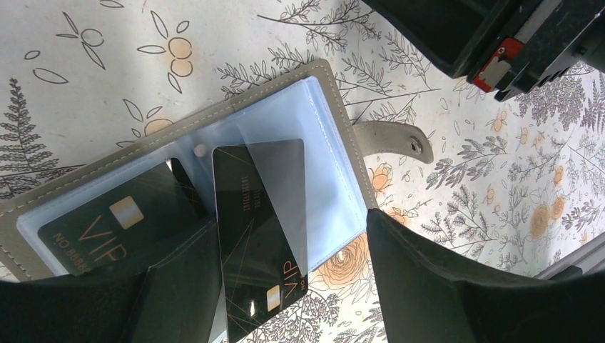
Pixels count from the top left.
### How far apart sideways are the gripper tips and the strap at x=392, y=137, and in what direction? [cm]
right by 5.9

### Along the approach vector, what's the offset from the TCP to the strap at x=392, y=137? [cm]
6.5

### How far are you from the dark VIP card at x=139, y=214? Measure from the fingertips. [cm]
7.0

